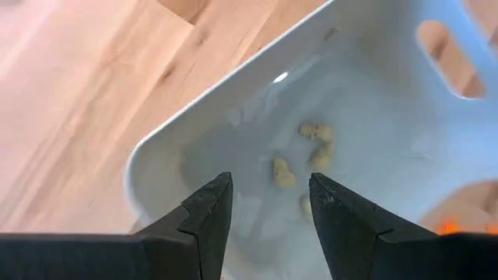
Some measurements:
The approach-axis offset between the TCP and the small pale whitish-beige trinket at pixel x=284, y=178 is 8.5 cm.
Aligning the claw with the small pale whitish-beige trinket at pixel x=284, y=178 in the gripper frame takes 1.7 cm right and 4.1 cm down.
